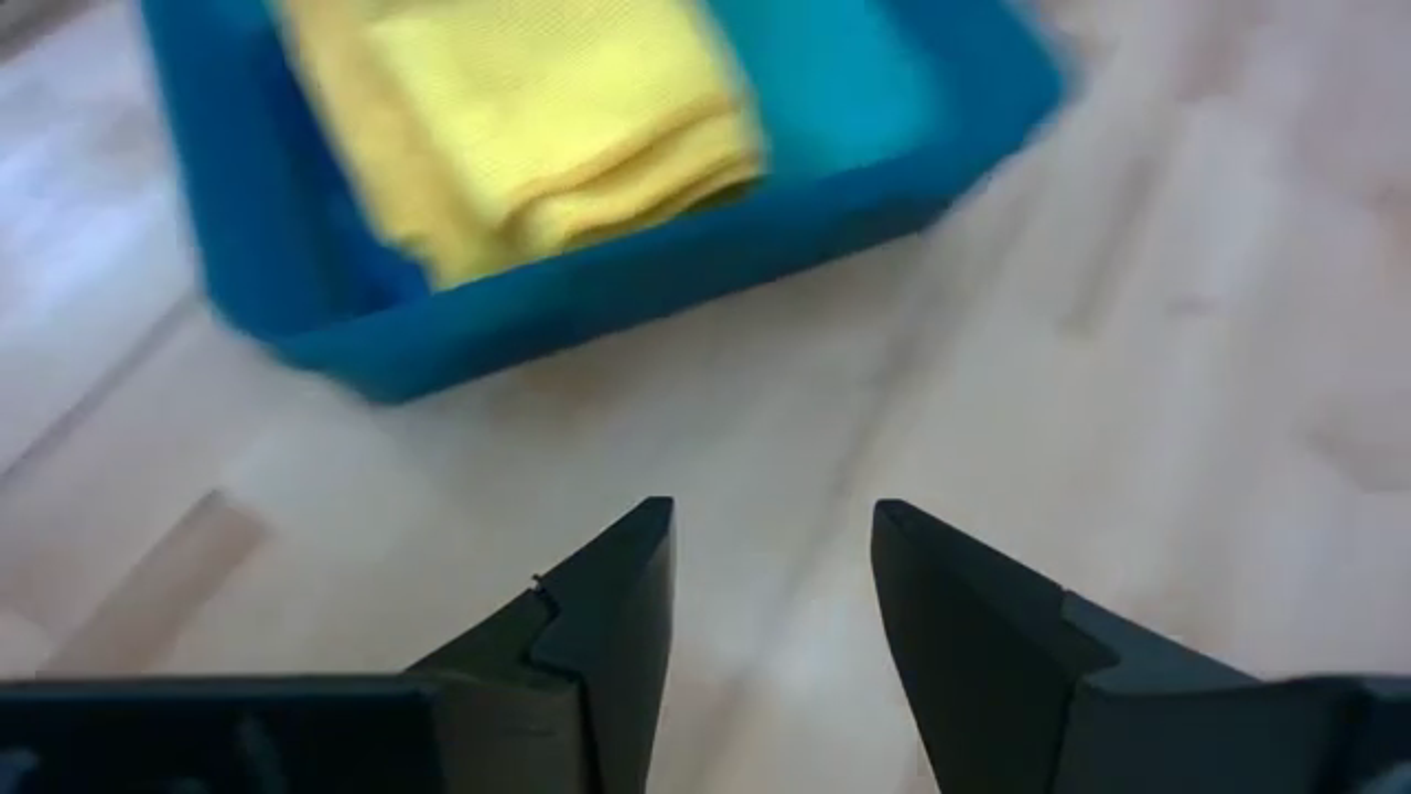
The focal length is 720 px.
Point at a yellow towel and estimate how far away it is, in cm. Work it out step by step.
Pixel: (580, 109)
Endpoints: (426, 127), (757, 127)
Span in the image = 757 - 426 = 331 px
Real span ≈ 8.8 cm
Distance from the camera = focal length * real span / span in the image = 720 * 8.8 / 331 = 19.1 cm
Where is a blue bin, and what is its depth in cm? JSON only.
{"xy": [356, 323], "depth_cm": 16.6}
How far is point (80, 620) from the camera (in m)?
0.192
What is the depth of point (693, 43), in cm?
19.7
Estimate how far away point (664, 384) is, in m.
0.239
